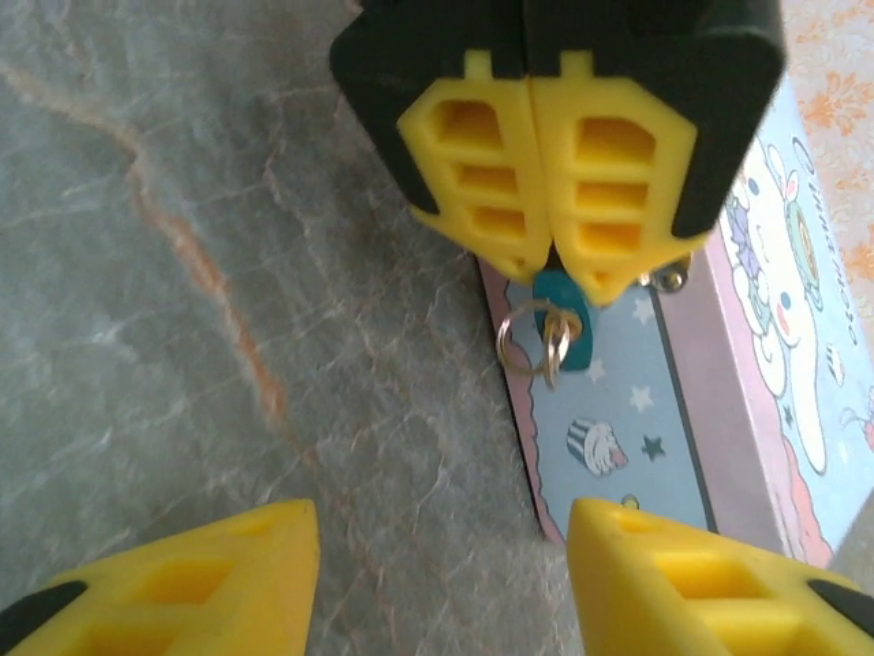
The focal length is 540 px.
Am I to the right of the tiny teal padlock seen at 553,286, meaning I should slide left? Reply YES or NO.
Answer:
NO
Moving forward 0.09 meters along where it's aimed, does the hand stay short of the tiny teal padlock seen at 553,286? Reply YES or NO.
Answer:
NO
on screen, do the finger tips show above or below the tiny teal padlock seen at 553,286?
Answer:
below
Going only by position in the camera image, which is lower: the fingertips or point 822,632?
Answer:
point 822,632
